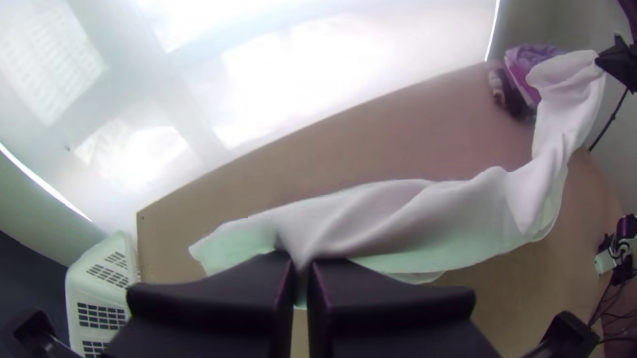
[INFO] the point at (242, 207) vs the point at (203, 171) nearer: The point at (242, 207).
[INFO] the point at (415, 156) depth estimate: 45.9 centimetres.
[INFO] the point at (442, 65) distance to camera: 85.2 centimetres.
[INFO] measured distance the point at (415, 156) to the point at (379, 56): 45.7 centimetres.
[INFO] real distance the point at (203, 171) to the point at (242, 207): 43.4 centimetres.
[INFO] farther target (the point at (379, 56), the point at (234, 3)): The point at (379, 56).
[INFO] the point at (351, 146) distance from lens: 49.2 centimetres.
